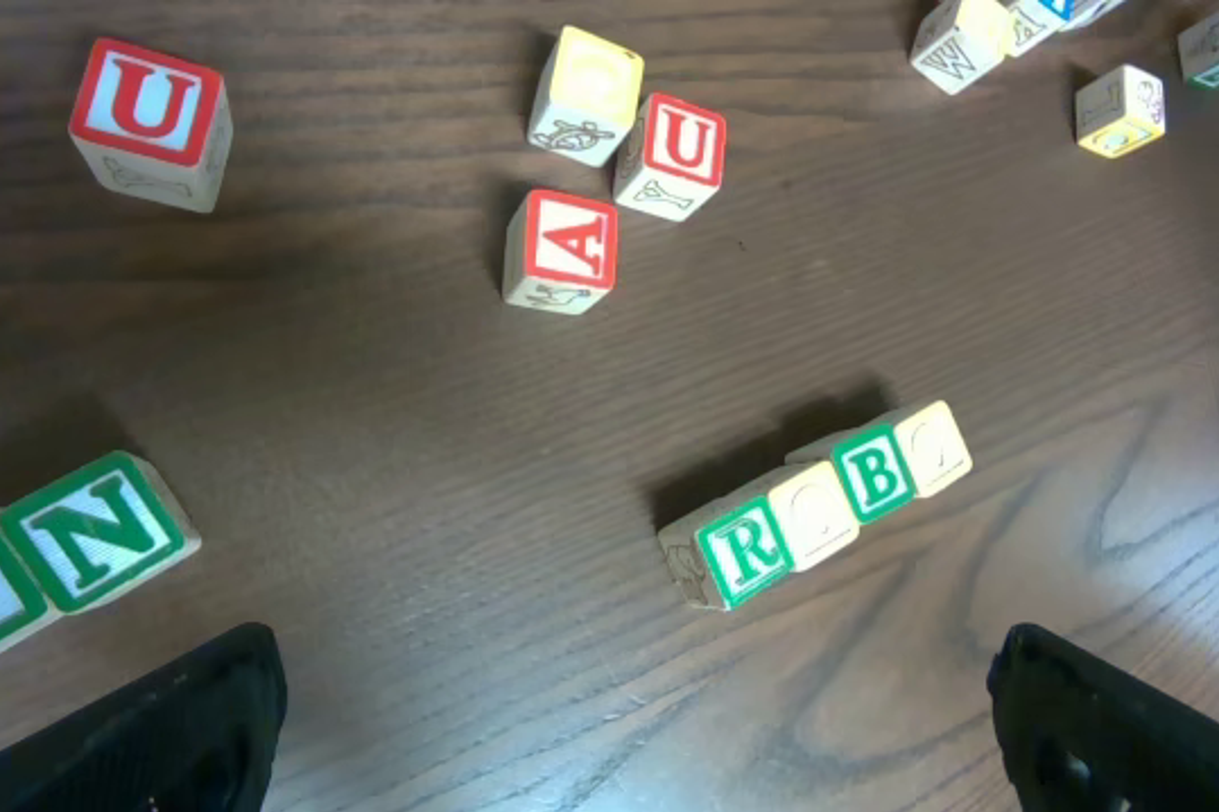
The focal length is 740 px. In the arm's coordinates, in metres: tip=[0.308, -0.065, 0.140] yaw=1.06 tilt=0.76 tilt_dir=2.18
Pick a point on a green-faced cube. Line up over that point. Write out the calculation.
Green-faced cube: pixel (100, 530)
Spot straight below the gripper: (443, 608)
Error right in the image ≈ -0.087 m
Error up in the image ≈ 0.020 m
Image right, in the arm's axes = (cos(yaw), sin(yaw)) = (cos(1.06), sin(1.06)) = (0.489, 0.872)
Image up, in the arm's axes = (-sin(yaw), cos(yaw)) = (-0.872, 0.489)
Move = error right × image right + error up × image up = -0.087 × (0.489, 0.872) + 0.020 × (-0.872, 0.489) = (-0.060, -0.066) m
Goal = tip + move = (0.308, -0.065) + (-0.060, -0.066) = (0.248, -0.131) m
Distance to move = √((-0.060)² + (-0.066)²) = 0.089 m
Lined up before the move (within 0.02 m)? 0.089 ≥ 0.02, so no
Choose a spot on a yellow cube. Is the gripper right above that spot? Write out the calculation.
Yellow cube: pixel (1120, 100)
Spot straight below the gripper: (443, 608)
Error right in the image ≈ 0.314 m
Error up in the image ≈ 0.247 m
Image right, in the arm's axes = (cos(yaw), sin(yaw)) = (cos(1.06), sin(1.06)) = (0.489, 0.872)
Image up, in the arm's axes = (-sin(yaw), cos(yaw)) = (-0.872, 0.489)
Move = error right × image right + error up × image up = 0.314 × (0.489, 0.872) + 0.247 × (-0.872, 0.489) = (-0.062, 0.395) m
Goal = tip + move = (0.308, -0.065) + (-0.062, 0.395) = (0.246, 0.330) m
Distance to move = √((-0.062)² + 0.395²) = 0.400 m
Lined up (within 0.02 m)? 0.400 ≥ 0.02, so no
